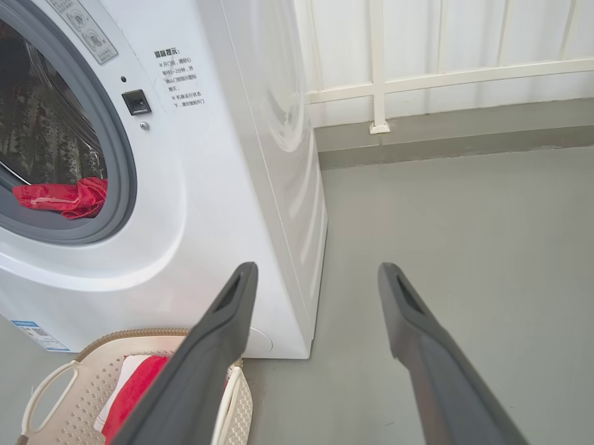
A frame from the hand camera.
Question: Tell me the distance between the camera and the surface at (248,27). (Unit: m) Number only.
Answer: 0.325

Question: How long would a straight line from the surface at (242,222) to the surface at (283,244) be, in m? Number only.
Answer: 0.082

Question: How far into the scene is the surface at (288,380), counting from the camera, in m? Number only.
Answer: 0.525

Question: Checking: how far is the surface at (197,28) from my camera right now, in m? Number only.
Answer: 0.241

